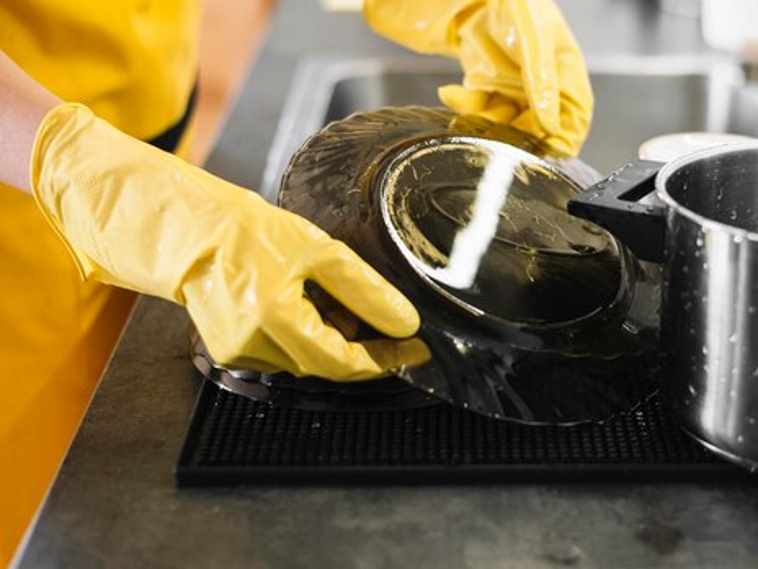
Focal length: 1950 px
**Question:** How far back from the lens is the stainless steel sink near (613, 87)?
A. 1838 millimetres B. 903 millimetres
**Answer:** A. 1838 millimetres

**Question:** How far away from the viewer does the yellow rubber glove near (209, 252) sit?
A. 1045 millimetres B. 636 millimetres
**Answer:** A. 1045 millimetres

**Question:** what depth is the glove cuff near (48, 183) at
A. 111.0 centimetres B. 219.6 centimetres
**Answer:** A. 111.0 centimetres

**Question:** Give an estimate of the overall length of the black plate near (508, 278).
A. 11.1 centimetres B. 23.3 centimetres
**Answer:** B. 23.3 centimetres

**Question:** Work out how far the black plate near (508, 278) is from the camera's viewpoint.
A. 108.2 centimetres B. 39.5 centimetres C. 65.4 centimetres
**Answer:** A. 108.2 centimetres

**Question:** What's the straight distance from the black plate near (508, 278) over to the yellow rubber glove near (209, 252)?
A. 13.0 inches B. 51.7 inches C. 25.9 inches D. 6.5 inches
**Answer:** D. 6.5 inches

